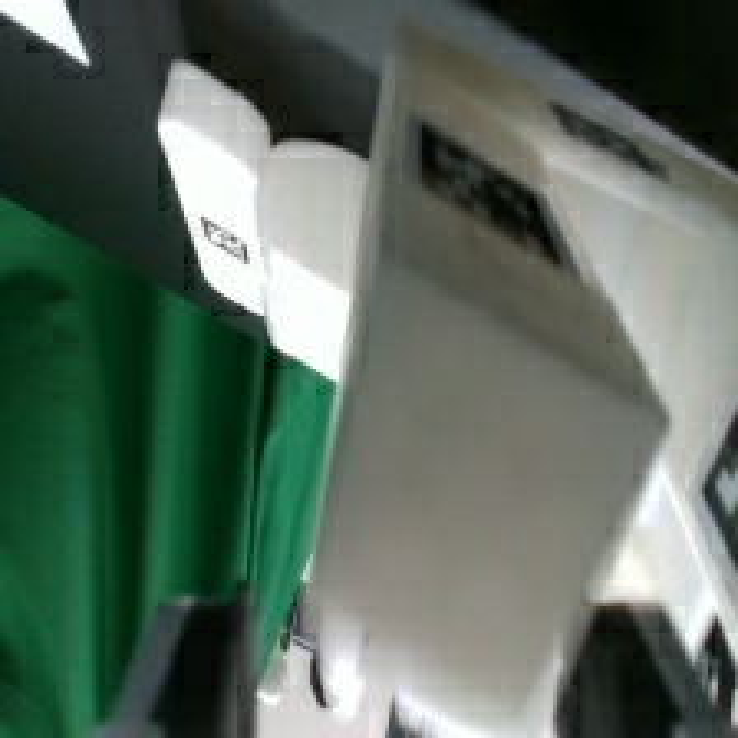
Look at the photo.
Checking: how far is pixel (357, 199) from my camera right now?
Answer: Roughly 19.3 cm from the viewpoint.
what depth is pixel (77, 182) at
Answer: 33.7 cm.
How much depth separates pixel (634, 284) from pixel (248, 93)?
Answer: About 6.6 cm further away.
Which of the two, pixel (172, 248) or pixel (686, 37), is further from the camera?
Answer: Pixel (172, 248) is the more distant one.
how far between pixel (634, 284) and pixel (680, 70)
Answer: 3.0 cm
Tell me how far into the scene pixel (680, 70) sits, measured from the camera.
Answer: That's 12.2 cm.
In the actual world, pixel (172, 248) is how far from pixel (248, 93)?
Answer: About 18.7 cm, straight-line.
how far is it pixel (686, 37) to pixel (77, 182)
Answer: Straight line: 34.2 cm.
